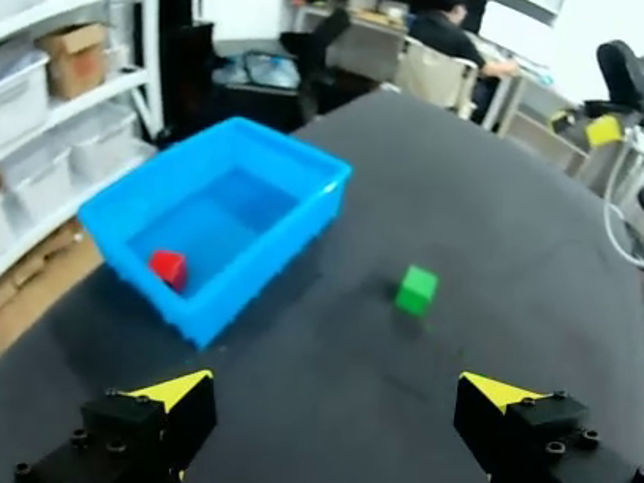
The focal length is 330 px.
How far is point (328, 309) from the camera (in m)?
0.304
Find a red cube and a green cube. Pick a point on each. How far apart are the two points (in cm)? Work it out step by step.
Red cube: pixel (166, 268), depth ~ 26.0 cm
Green cube: pixel (415, 289), depth ~ 30.2 cm
Offset in the image plane ~ 21.9 cm
Depth offset = 30.2 - 26.0 = 4.2 cm
Distance = sqrt(offset in the image plane**2 + depth offset**2) = sqrt(21.9**2 + 4.2**2) = 22.3 cm
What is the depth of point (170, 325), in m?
0.261
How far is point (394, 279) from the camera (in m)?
0.344
